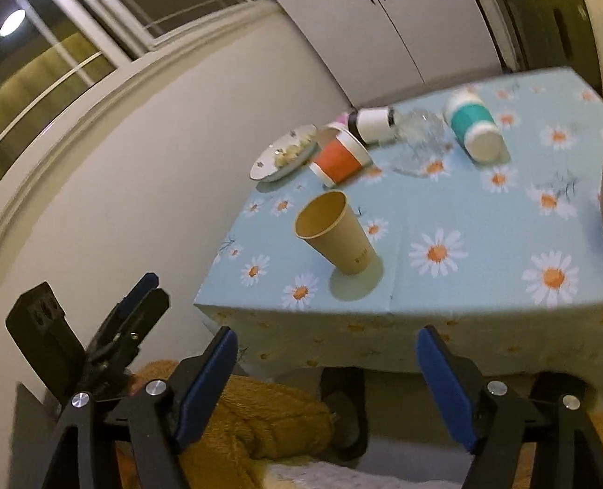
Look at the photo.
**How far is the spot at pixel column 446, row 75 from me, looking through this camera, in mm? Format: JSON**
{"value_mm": 1311}

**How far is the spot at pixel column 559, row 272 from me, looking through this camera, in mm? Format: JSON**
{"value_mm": 185}

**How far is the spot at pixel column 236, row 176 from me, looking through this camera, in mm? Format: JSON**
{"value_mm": 1040}

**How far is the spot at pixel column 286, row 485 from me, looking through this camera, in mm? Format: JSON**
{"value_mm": 286}

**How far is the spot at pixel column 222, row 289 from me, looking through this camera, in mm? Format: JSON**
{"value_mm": 522}

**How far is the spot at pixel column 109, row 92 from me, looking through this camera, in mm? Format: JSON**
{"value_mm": 634}

